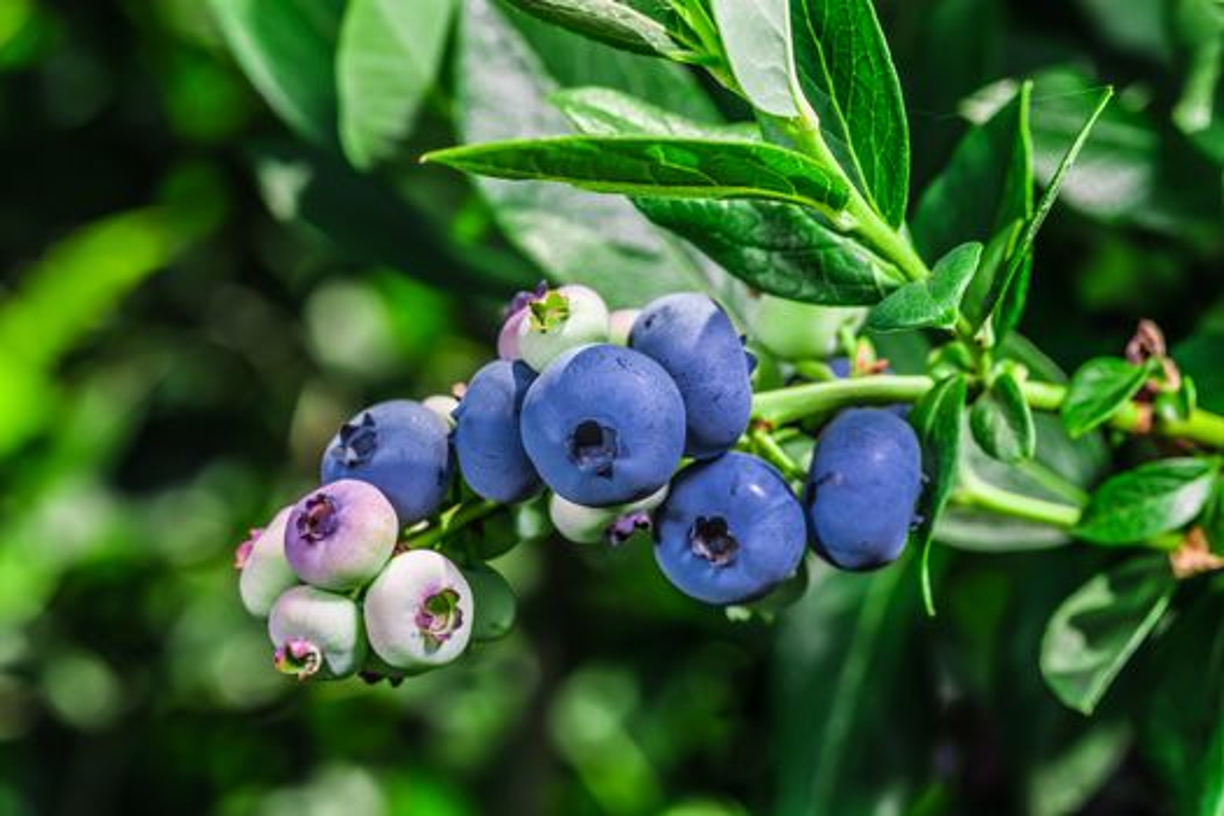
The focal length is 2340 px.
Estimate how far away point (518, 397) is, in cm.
22.6
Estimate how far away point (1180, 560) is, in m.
0.270
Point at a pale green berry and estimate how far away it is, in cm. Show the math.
Pixel: (418, 612)
Endpoints: (411, 667), (427, 551)
Apparent span = √((427 - 411)² + (667 - 551)²) = 117 px
Real span ≈ 1.1 cm
Distance = focal length · real span / apparent span = 2340 · 1.1 / 117 = 22.0 cm
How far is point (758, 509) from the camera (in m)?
0.226
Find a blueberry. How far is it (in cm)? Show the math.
Pixel: (605, 425)
Endpoints: (532, 385), (674, 467)
Apparent span = √((674 - 532)² + (467 - 385)²) = 164 px
Real span ≈ 1.5 cm
Distance = focal length · real span / apparent span = 2340 · 1.5 / 164 = 21.4 cm
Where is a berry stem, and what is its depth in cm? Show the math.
Pixel: (1036, 509)
Endpoints: (957, 488), (1180, 544)
Apparent span = √((1180 - 957)² + (544 - 488)²) = 230 px
Real span ≈ 2.7 cm
Distance = focal length · real span / apparent span = 2340 · 2.7 / 230 = 27.5 cm
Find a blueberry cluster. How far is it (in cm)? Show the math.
Pixel: (598, 476)
Endpoints: (238, 560), (901, 416)
Apparent span = √((901 - 238)² + (560 - 416)²) = 678 px
Real span ≈ 6.5 cm
Distance = focal length · real span / apparent span = 2340 · 6.5 / 678 = 22.4 cm
